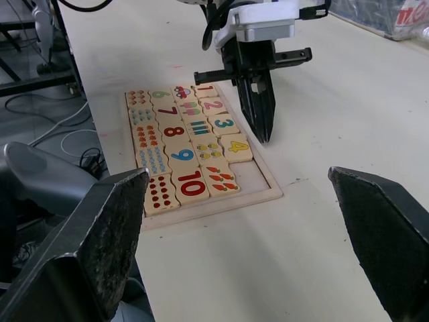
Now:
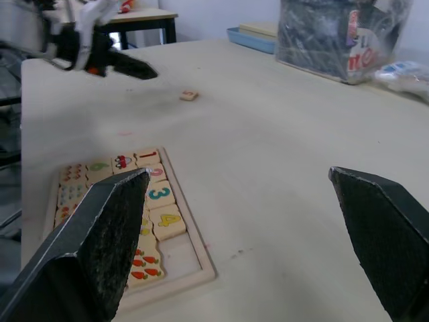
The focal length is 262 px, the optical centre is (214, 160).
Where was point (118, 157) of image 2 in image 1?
[177, 88]
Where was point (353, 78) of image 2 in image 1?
[399, 34]
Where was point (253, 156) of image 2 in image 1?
[304, 100]
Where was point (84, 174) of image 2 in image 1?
[148, 99]
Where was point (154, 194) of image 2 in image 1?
[219, 123]
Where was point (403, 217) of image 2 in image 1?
on the gripper
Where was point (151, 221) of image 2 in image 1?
[221, 145]
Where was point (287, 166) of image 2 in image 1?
[335, 112]
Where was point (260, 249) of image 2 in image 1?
[317, 178]
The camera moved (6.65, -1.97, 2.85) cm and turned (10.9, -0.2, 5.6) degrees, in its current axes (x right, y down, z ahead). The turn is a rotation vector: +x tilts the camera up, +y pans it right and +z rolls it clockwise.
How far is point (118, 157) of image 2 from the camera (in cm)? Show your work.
Same point in image 1: (177, 88)
Lens distortion: small
Without the rotation = (177, 88) rotated by (-10.9, 0.2, -5.6) degrees = (175, 143)
Shift in x = 175 - 118 = 57 px
Pixels from centre = 175 - 214 = -39 px
Depth = (focal length × move right - pixels from centre × move ahead) / shift = (262 × 6.65 - (-39) × 2.85) / 57 = (1742.3 - (-111.15)) / 57 = 1853.45 / 57 = 32.5 cm
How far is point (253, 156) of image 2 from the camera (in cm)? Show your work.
Same point in image 1: (304, 100)
Lens distortion: small
Without the rotation = (304, 100) rotated by (-10.9, 0.2, -5.6) degrees = (299, 143)
Shift in x = 299 - 253 = 46 px
Pixels from centre = 299 - 214 = 85 px
Depth = (focal length × move right - pixels from centre × move ahead) / shift = (262 × 6.65 - 85 × 2.85) / 46 = (1742.3 - 242.25) / 46 = 1500.05 / 46 = 32.6 cm
